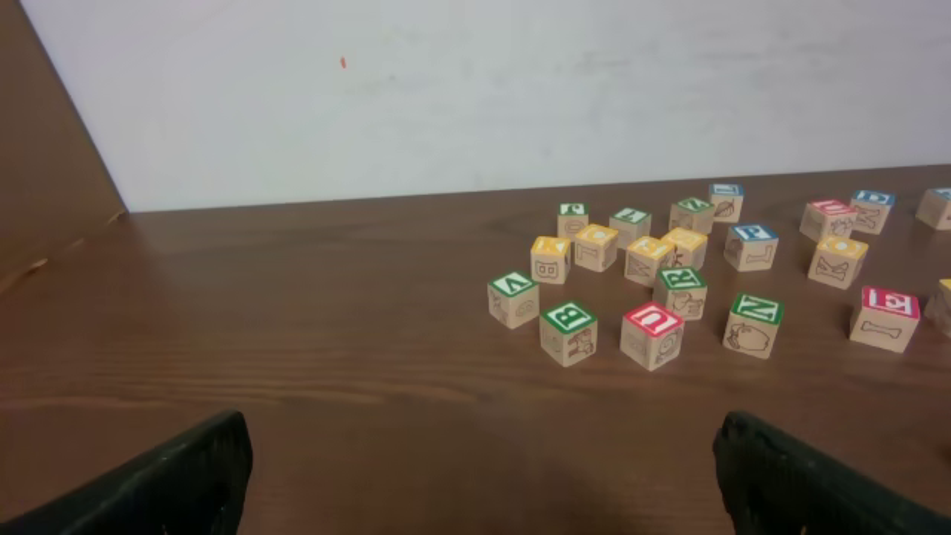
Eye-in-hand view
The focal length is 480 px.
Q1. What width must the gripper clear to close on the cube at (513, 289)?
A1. Roughly 1.5 in.

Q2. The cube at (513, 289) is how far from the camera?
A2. Roughly 14.6 in.

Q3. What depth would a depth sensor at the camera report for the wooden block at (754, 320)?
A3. Roughly 12.6 in.

